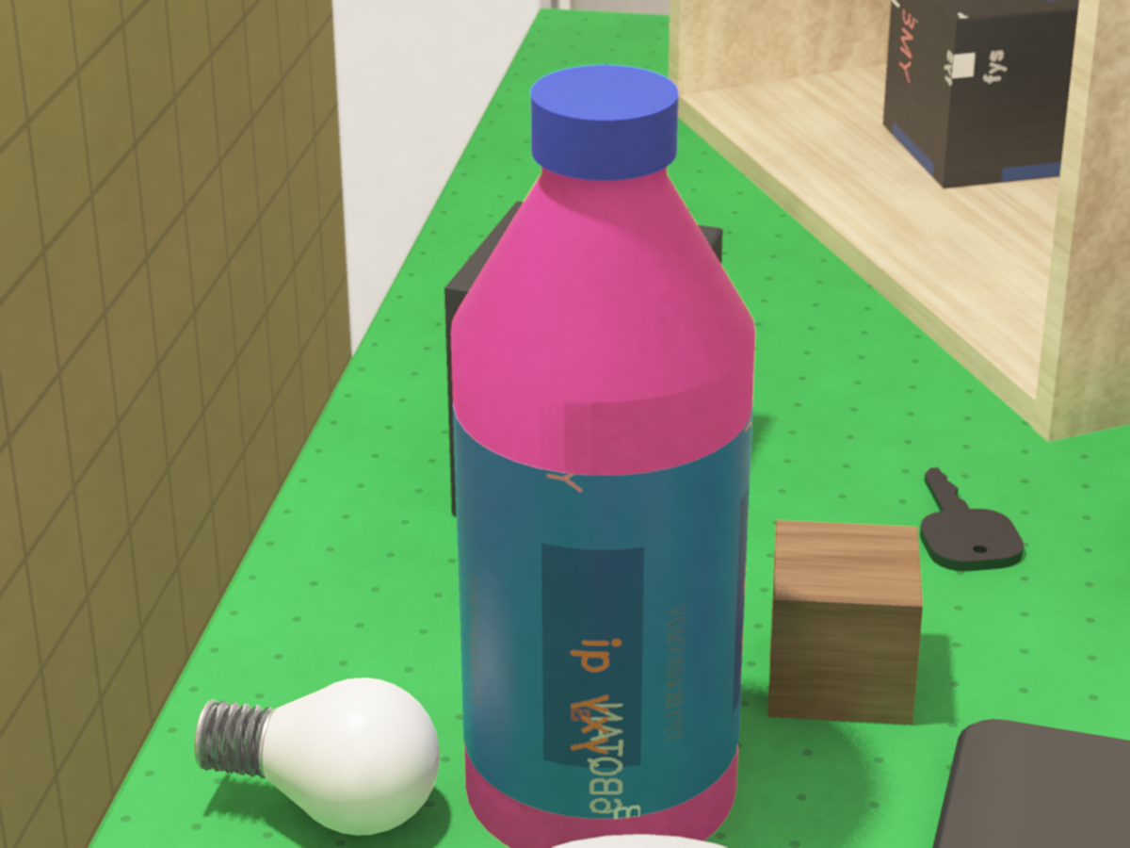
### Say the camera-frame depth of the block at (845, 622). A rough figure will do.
Around 56 cm.

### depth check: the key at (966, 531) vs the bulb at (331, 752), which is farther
The key.

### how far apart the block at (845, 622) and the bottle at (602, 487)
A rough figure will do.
Around 11 cm.

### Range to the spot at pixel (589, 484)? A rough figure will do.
Around 48 cm.

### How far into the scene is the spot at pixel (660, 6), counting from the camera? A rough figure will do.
Around 205 cm.

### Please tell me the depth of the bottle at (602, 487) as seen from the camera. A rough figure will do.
Around 48 cm.

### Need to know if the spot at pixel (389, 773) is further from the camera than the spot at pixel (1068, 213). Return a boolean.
False

